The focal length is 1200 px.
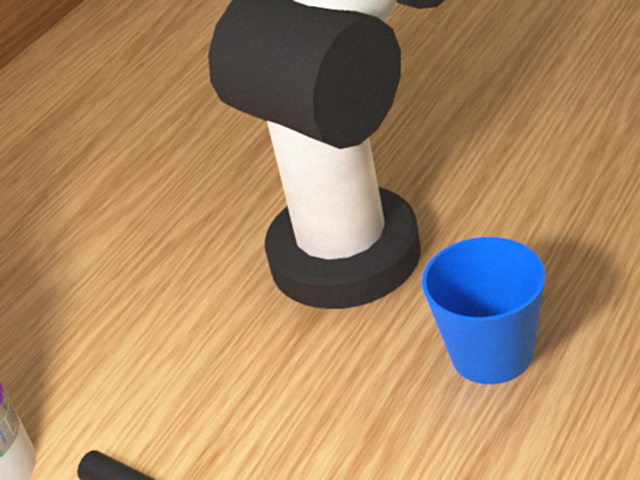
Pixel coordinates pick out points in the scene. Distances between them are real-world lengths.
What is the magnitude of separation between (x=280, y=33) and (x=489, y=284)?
0.250 metres

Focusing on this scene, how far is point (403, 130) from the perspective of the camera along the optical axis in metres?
1.176

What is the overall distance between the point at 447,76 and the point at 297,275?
0.348 metres

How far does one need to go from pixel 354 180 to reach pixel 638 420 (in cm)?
28.2

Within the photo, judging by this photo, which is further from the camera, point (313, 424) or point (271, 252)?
point (271, 252)

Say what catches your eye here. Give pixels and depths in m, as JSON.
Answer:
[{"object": "cup", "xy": [486, 292], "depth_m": 0.934}]

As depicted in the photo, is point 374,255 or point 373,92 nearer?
point 373,92

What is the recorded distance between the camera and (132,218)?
114.3 cm

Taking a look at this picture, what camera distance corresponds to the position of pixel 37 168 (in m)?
1.236

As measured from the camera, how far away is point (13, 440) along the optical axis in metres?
0.892

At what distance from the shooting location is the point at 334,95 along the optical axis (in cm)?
87.0

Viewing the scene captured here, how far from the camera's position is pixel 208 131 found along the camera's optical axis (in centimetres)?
123.3

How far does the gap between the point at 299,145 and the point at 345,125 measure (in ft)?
0.157

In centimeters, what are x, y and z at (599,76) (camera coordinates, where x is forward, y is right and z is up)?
(118.8, 27.6, 16.1)

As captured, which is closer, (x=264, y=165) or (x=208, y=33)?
(x=264, y=165)

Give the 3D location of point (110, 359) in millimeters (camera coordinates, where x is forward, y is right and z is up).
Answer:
(1001, -174, -99)

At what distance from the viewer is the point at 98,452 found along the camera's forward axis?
894 millimetres

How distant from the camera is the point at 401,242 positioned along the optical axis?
0.996 m
